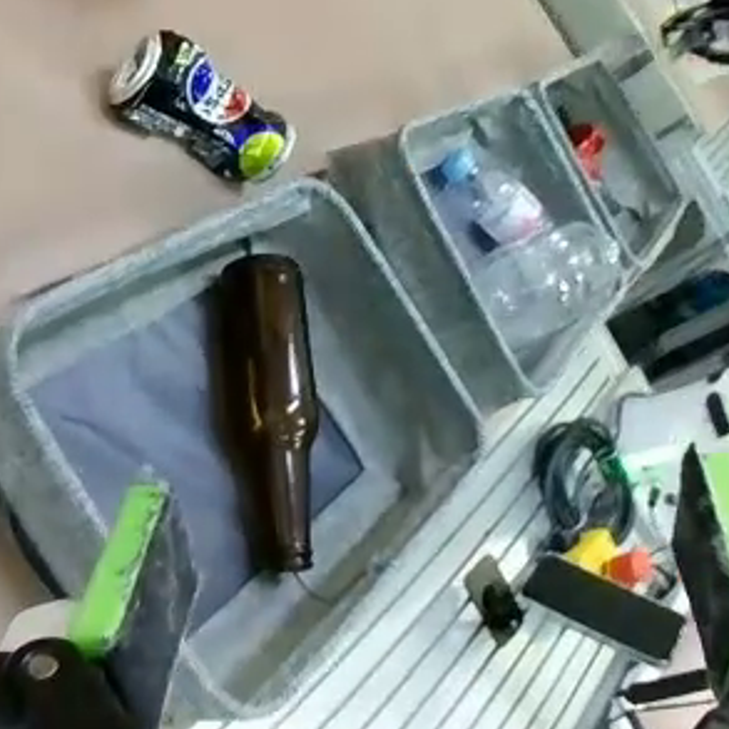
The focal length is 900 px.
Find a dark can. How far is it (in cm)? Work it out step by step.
Pixel: (170, 95)
Endpoints: (127, 63), (287, 154)
Span in pixels = √((287 − 127)² + (154 − 63)²) = 184 px
Physical span ≈ 12.8 cm
Depth = focal length × physical span / span in pixels = 900 × 12.8 / 184 = 62.6 cm
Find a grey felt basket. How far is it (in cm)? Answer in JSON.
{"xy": [391, 394], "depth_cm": 62.1}
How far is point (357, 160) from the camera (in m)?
0.65
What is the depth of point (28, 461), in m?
0.38
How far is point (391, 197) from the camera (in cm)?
63.1
